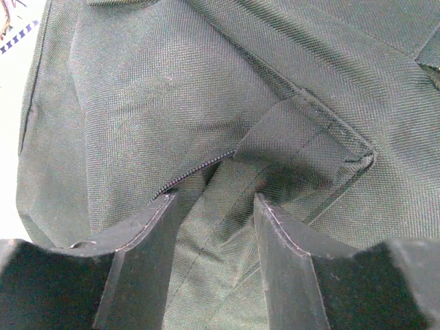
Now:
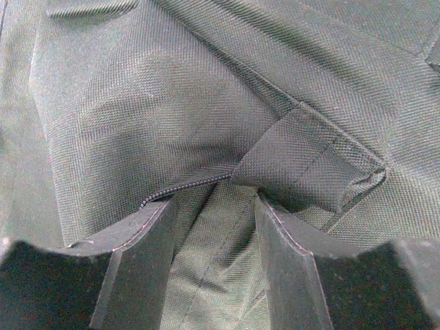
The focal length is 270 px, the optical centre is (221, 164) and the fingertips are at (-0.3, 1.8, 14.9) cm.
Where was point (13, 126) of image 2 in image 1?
[52, 100]
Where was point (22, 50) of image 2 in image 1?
[64, 33]
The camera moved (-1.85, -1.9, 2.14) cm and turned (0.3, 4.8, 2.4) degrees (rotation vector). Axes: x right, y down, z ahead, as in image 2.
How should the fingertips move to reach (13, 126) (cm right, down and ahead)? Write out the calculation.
In image 1: (52, 100)
Lens distortion: small
With the camera's turn undone = (52, 100) rotated by (-0.3, -4.8, -2.4) degrees = (16, 106)
Parallax in y = 106 - 126 = -20 px
Pixels from centre = 106 - 164 = -58 px
Depth = (focal length · move down - pixels from centre · move ahead) / parallax = (270 · (-1.9) - (-58) · 2.14) / (-20) = (-513 - (-124.12)) / (-20) = -388.88 / (-20) = 19.4 cm
Right of the camera ≈ -15.1 cm
Down from the camera ≈ -2.8 cm
From the fingertips = (right, down, depth) - fingertips = (-15.1, -2.8, 19.4) - (-0.3, 1.8, 14.9) = (-14.8, -4.6, 4.5) cm
Between the fingers? no
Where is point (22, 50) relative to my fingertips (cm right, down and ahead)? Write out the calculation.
In image 1: (64, 33)
Lens distortion: small
With the camera's turn undone = (64, 33) rotated by (-0.3, -4.8, -2.4) degrees = (27, 35)
Parallax in y = 35 - 50 = -15 px
Pixels from centre = 35 - 164 = -129 px
Depth = (focal length · move down - pixels from centre · move ahead) / parallax = (270 · (-1.9) - (-129) · 2.14) / (-15) = (-513 - (-276.06)) / (-15) = -236.94 / (-15) = 15.8 cm
Right of the camera ≈ -11.8 cm
Down from the camera ≈ -6.8 cm
From the fingertips = (right, down, depth) - fingertips = (-11.8, -6.8, 15.8) - (-0.3, 1.8, 14.9) = (-11.5, -8.6, 0.9) cm
Between the fingers? no
